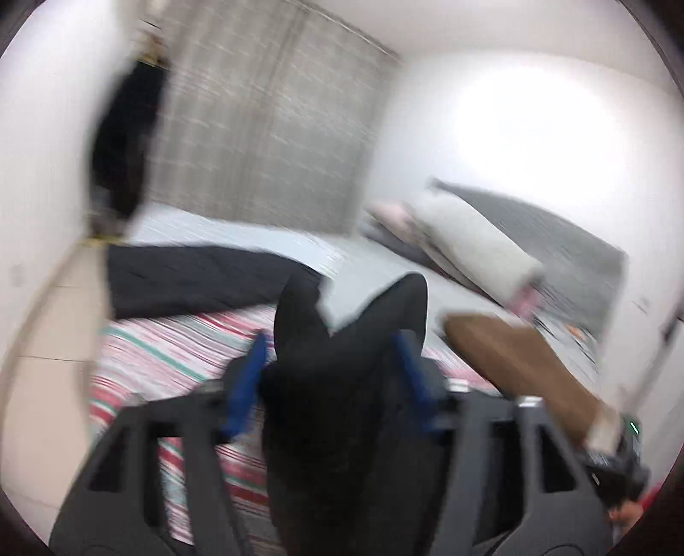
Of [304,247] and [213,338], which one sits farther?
[304,247]

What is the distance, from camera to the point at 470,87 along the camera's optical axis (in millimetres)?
1943

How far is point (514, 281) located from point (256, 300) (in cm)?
136.9

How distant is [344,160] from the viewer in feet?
9.38

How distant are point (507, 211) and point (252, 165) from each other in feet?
7.44

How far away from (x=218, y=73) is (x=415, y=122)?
215.2 centimetres

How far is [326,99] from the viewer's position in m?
2.43

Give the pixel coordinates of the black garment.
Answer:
[342, 350]

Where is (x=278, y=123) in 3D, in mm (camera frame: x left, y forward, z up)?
(543, 2255, 1470)

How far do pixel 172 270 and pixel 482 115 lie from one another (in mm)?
2712

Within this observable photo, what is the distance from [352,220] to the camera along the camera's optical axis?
3235 mm

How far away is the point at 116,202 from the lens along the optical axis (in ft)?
5.07

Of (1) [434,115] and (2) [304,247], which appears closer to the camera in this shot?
(2) [304,247]

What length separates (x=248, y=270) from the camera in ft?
2.26

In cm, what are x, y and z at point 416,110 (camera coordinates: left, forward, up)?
(-95.7, 251.6, 188.0)

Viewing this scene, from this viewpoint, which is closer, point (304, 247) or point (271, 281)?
point (271, 281)

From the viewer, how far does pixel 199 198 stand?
2.08m

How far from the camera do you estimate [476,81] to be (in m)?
1.87
